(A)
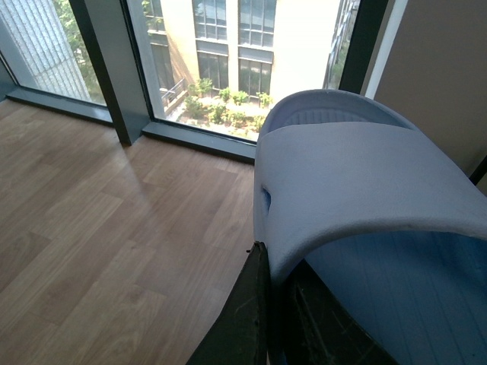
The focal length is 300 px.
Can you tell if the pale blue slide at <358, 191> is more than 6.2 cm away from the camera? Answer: Yes
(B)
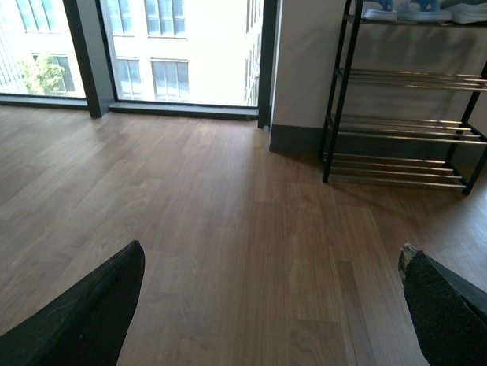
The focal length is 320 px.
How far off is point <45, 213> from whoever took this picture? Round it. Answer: 88 cm
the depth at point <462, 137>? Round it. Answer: 106 cm
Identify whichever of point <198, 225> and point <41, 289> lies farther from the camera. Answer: Point <198, 225>
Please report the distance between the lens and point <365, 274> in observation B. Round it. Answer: 71 cm
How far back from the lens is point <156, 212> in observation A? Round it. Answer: 102 cm
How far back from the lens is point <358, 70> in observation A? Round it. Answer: 73 cm
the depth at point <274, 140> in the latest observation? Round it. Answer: 121 cm
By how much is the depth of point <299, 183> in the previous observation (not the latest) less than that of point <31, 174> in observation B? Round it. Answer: 97 cm
